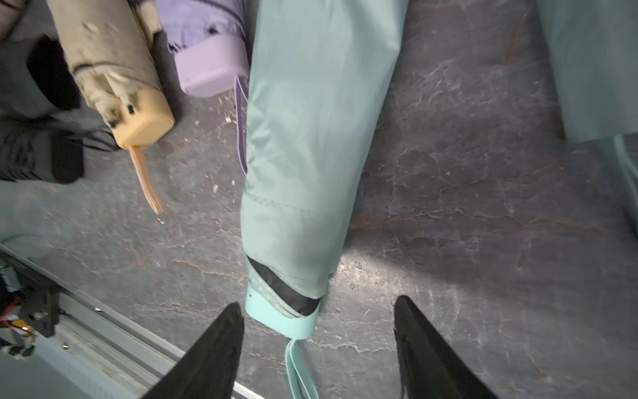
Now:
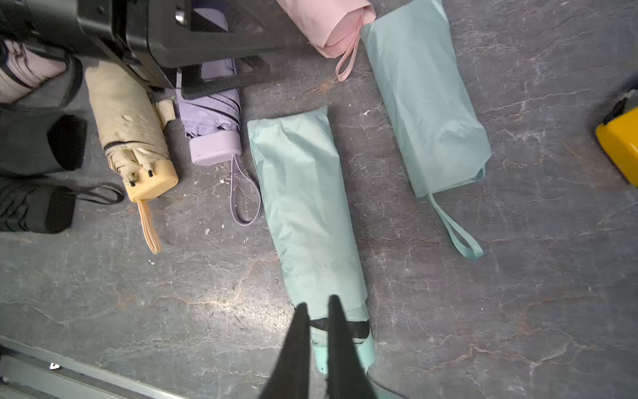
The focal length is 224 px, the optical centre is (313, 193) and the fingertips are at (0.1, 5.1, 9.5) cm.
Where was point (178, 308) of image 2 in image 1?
[193, 275]
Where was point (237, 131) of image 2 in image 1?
[240, 36]
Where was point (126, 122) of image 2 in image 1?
[90, 34]
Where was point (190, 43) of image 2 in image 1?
out of view
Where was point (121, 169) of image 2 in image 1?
[97, 104]
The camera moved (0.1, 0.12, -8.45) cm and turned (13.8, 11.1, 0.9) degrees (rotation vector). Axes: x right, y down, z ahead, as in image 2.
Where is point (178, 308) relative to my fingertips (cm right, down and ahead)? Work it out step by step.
Match in image 1: (193, 275)
Lens distortion: small
Without the rotation = (193, 275) rotated by (-13.8, -11.1, -0.9) degrees = (107, 366)
Parallax in x = 107 - 178 = -71 px
Pixels from centre = 107 - 313 = -206 px
Depth = (focal length * move right - pixels from centre * move ahead) / parallax = (224 * 0.1 - (-206) * (-8.45)) / (-71) = (22.4 - 1740.7) / (-71) = -1718.3 / (-71) = 24.2 cm
Right of the camera ≈ -14.6 cm
Down from the camera ≈ 11.6 cm
From the fingertips = (right, down, depth) - fingertips = (-14.6, 11.6, 24.2) - (0.1, 5.1, 9.5) = (-14.7, 6.5, 14.7) cm
Between the fingers? no
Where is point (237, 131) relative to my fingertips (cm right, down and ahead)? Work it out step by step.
Match in image 1: (240, 36)
Lens distortion: small
Without the rotation = (240, 36) rotated by (-13.8, -11.1, -0.9) degrees = (199, 99)
Parallax in x = 199 - 237 = -38 px
Pixels from centre = 199 - 313 = -114 px
Depth = (focal length * move right - pixels from centre * move ahead) / parallax = (224 * 0.1 - (-114) * (-8.45)) / (-38) = (22.4 - 963.3) / (-38) = -940.9 / (-38) = 24.8 cm
Right of the camera ≈ -8.5 cm
Down from the camera ≈ -6.4 cm
From the fingertips = (right, down, depth) - fingertips = (-8.5, -6.4, 24.8) - (0.1, 5.1, 9.5) = (-8.6, -11.5, 15.3) cm
Between the fingers? no
